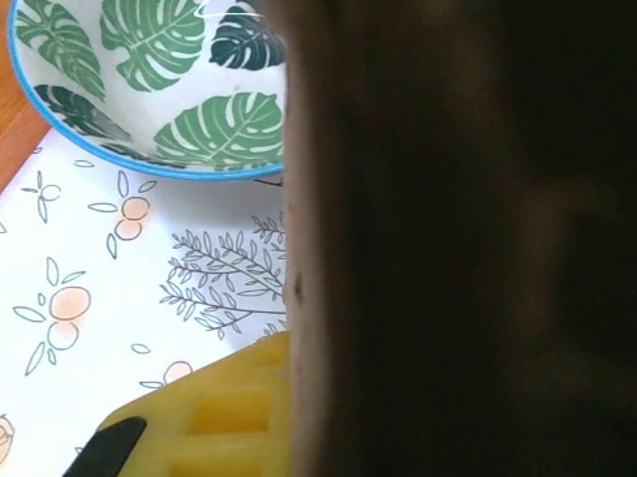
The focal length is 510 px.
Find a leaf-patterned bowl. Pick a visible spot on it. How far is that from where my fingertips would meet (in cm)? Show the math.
Where the fingertips would meet: pixel (317, 357), depth ≈ 9.4 cm
Leaf-patterned bowl: pixel (145, 54), depth ≈ 19.1 cm
Forward = object depth - fingertip depth = 19.1 - 9.4 = 9.7 cm
Right of the fingertips ≈ -6.3 cm
Down from the fingertips ≈ -7.9 cm
Straight-line distance = sqrt(forward^2 + right^2 + down^2) = sqrt(9.7^2 + (-6.3)^2 + (-7.9)^2) = 14.0 cm
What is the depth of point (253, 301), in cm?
16.5
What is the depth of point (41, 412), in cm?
14.8
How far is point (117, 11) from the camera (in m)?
0.182
